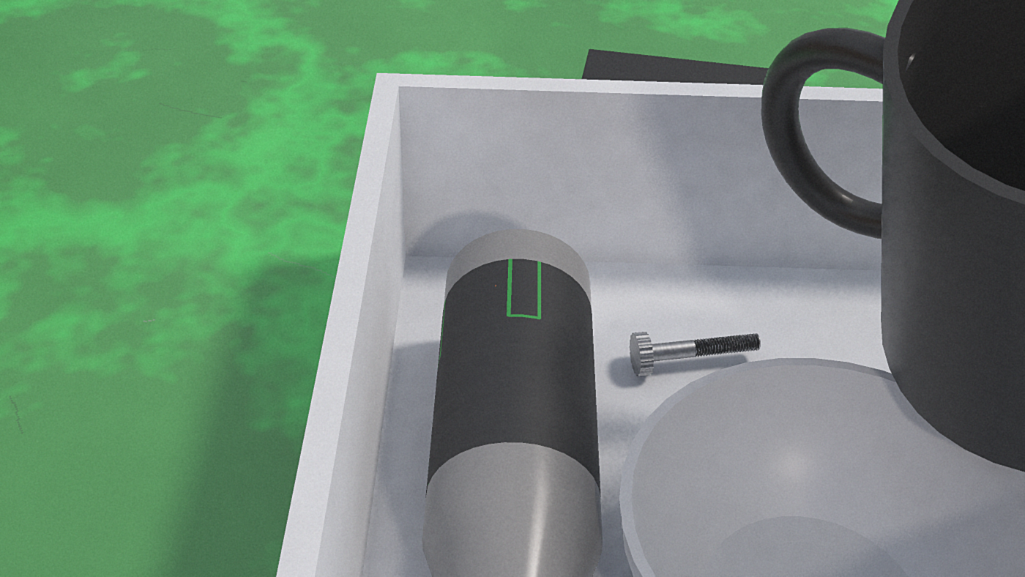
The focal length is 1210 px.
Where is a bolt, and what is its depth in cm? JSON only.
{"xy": [684, 349], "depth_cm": 39.7}
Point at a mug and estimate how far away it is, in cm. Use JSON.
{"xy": [934, 203], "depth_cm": 25.5}
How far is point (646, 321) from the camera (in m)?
0.420
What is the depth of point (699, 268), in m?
0.443
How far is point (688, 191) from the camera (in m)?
0.423
